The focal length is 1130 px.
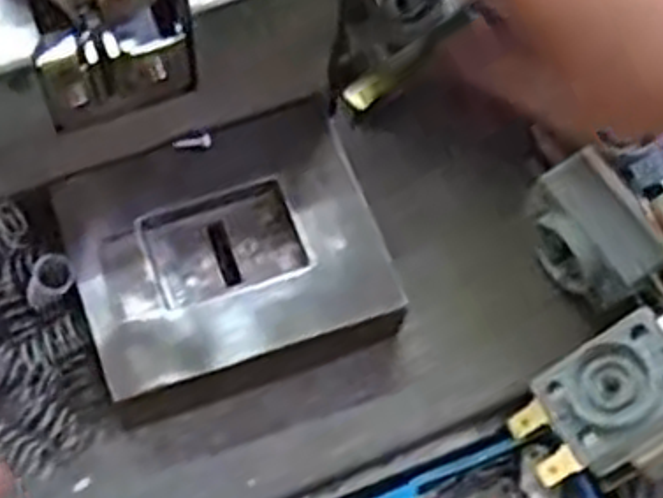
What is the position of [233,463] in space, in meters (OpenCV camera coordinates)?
(-0.026, 0.058, 0.301)

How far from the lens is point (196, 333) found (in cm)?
29.1

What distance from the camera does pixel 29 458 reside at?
291 millimetres

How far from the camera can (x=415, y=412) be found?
31.2cm

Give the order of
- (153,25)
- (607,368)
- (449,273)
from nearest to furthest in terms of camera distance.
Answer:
(153,25) → (607,368) → (449,273)

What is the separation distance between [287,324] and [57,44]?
0.092 m

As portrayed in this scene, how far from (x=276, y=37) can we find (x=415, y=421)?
11.0 centimetres

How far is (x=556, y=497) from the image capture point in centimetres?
31.8

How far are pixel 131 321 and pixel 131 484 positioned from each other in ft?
0.145

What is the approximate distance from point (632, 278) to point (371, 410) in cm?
7.7

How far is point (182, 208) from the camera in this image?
1.008ft

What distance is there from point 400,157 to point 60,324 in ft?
0.373

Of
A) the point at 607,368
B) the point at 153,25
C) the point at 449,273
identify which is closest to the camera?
the point at 153,25

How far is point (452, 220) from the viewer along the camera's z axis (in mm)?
337

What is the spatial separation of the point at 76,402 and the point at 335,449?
0.071 m

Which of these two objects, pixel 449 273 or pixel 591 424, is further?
pixel 449 273

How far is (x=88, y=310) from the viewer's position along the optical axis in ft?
0.953

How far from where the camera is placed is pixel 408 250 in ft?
1.097

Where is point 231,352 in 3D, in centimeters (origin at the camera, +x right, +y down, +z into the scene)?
(-2.6, 2.7, 28.9)

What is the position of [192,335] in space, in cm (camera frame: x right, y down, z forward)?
(-3.6, 2.2, 29.1)

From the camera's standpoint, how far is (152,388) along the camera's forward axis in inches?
11.19

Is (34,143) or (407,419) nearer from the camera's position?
(34,143)
